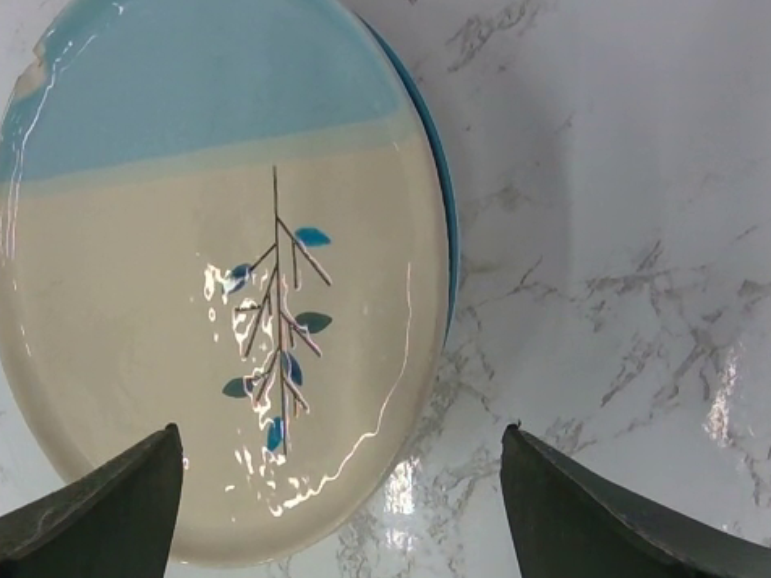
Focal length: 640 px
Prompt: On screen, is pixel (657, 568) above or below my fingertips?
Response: below

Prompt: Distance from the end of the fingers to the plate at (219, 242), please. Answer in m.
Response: 0.095

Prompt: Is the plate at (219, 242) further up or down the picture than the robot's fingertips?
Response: up

